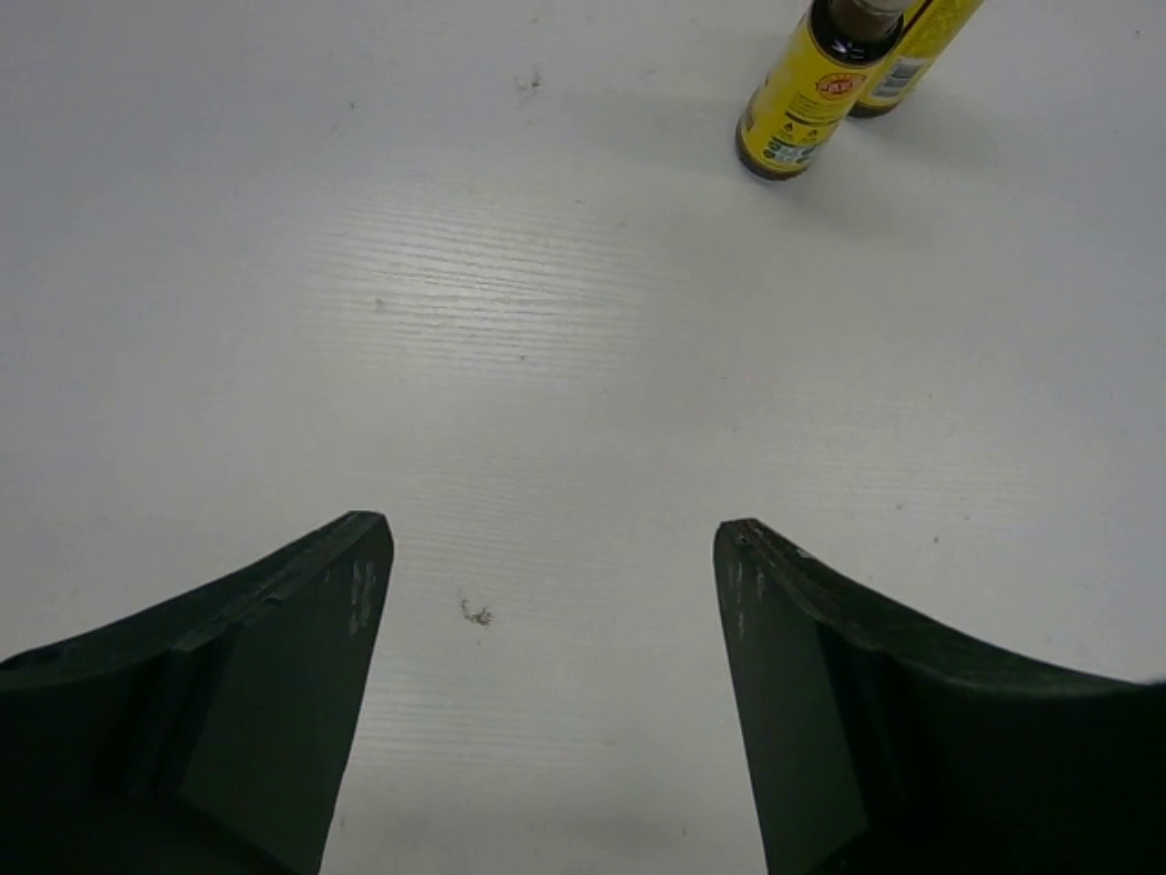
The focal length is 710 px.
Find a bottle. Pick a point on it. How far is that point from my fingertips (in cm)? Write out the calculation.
Where the fingertips would meet: pixel (548, 530), depth: about 14.9 cm
Bottle: pixel (844, 37), depth: about 26.5 cm
Ahead = object depth - fingertip depth = 26.5 - 14.9 = 11.6 cm
Right of the fingertips: about 10.7 cm
Down from the fingertips: about -17.2 cm
Total distance = sqrt(ahead^2 + right^2 + down^2) = sqrt(11.6^2 + 10.7^2 + (-17.2)^2) = 23.3 cm
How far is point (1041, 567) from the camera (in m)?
0.362
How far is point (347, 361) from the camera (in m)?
0.351
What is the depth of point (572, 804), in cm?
34.1
